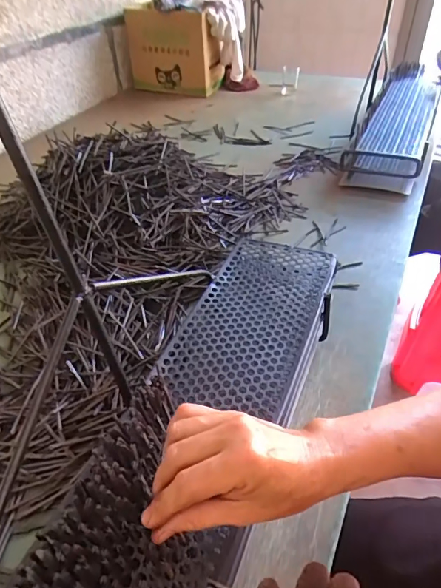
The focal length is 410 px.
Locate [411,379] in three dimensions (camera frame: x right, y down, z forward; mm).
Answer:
(567, 256, 1234)

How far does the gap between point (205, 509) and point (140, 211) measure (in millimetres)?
574

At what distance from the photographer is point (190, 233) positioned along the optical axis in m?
0.751

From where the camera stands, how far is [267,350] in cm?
45.4

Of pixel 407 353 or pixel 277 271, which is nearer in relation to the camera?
pixel 277 271

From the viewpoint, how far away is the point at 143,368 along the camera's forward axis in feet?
1.698

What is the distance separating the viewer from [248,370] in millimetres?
433

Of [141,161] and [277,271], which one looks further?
[141,161]

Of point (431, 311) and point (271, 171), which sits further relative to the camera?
point (431, 311)

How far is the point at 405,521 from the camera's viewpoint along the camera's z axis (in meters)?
0.432

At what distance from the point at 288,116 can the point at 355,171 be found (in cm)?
52.0

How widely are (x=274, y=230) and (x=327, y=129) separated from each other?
1.824ft

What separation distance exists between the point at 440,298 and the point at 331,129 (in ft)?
1.809

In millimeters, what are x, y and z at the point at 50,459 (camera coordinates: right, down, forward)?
(-186, 182, 447)

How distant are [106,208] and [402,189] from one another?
1.978 ft

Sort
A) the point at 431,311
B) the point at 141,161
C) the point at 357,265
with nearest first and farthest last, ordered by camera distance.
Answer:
1. the point at 357,265
2. the point at 141,161
3. the point at 431,311

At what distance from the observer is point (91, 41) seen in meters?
1.386

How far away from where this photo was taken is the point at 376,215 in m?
0.808

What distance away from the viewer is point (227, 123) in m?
1.265

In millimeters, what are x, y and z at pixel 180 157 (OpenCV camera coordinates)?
(-83, -287, 869)

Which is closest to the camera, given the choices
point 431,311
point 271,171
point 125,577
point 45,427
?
point 125,577

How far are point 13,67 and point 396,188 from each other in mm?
1068

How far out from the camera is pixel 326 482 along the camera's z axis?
0.276m
